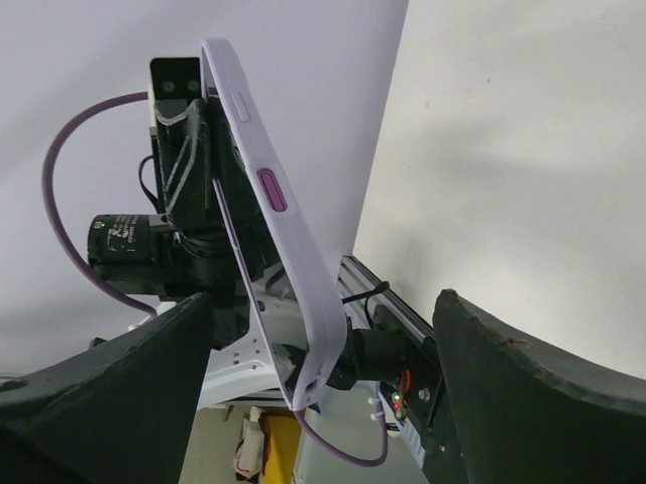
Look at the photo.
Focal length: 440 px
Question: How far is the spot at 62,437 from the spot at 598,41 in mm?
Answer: The direct distance between the spot at 62,437 and the spot at 598,41 works out to 408 mm.

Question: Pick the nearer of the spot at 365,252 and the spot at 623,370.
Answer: For the spot at 365,252 versus the spot at 623,370, closer to the camera is the spot at 623,370.

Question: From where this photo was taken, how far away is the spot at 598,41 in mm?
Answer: The range from the camera to the spot at 598,41 is 329 mm.

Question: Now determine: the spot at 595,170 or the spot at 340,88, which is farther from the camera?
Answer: Measured from the camera, the farther of the spot at 595,170 and the spot at 340,88 is the spot at 340,88.

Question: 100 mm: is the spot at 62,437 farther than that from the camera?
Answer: no

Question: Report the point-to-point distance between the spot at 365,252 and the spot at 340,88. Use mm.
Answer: The 3D distance between the spot at 365,252 and the spot at 340,88 comes to 285 mm.

